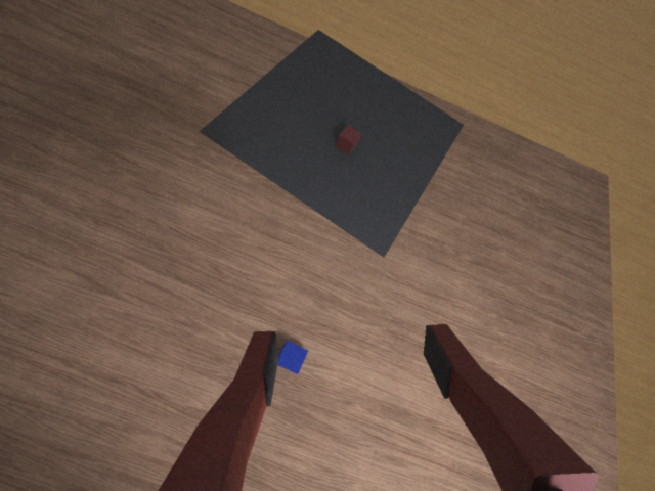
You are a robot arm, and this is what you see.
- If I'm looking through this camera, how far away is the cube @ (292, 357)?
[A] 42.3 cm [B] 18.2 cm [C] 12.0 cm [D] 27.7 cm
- [A] 42.3 cm
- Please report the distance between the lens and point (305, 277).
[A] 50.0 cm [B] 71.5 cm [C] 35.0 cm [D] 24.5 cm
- [A] 50.0 cm
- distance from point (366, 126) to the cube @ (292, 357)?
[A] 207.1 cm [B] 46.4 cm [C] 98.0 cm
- [B] 46.4 cm
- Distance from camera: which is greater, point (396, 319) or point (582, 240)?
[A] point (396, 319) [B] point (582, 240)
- [B] point (582, 240)
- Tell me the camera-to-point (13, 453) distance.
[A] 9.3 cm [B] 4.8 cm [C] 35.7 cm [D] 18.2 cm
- [C] 35.7 cm
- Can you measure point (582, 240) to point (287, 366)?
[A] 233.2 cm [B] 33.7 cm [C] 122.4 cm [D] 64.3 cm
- [D] 64.3 cm
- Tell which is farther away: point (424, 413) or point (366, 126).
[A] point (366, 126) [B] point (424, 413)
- [A] point (366, 126)
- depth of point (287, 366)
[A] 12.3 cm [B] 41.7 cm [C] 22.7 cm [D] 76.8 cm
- [B] 41.7 cm
